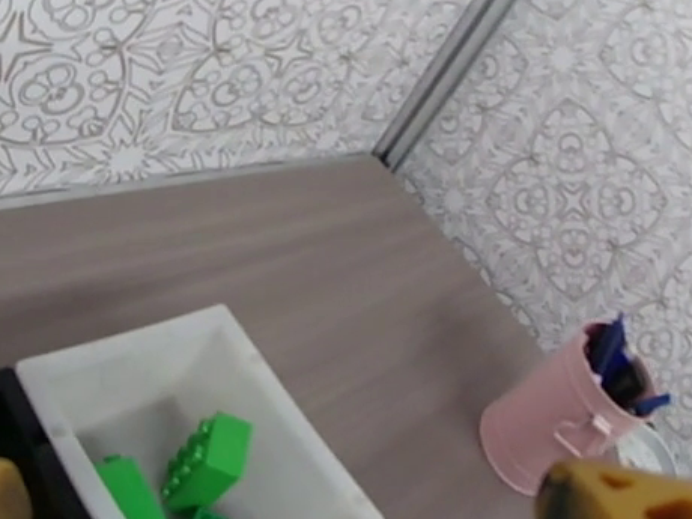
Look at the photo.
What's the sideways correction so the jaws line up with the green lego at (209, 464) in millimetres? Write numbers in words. twenty-nine millimetres to the left
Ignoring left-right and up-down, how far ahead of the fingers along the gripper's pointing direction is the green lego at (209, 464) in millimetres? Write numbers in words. one hundred twenty-five millimetres
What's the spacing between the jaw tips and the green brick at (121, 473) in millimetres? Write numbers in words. two hundred sixteen millimetres
